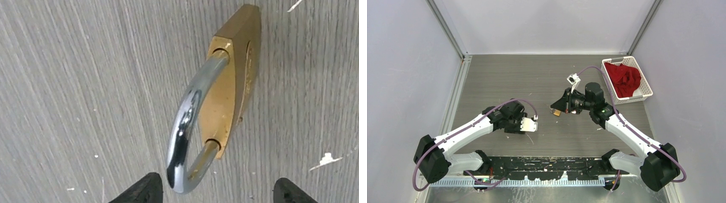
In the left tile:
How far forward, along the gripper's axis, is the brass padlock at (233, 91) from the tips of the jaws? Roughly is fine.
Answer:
4 cm.
